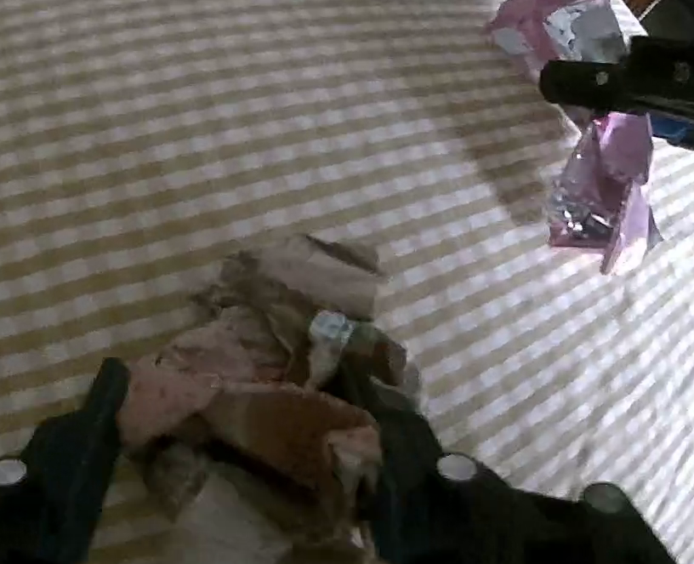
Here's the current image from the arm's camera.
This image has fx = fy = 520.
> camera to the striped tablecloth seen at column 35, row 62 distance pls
~13.9 centimeters
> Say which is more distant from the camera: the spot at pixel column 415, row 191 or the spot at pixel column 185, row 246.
The spot at pixel column 415, row 191
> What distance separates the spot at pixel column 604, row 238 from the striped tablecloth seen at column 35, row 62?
~21.2 centimeters
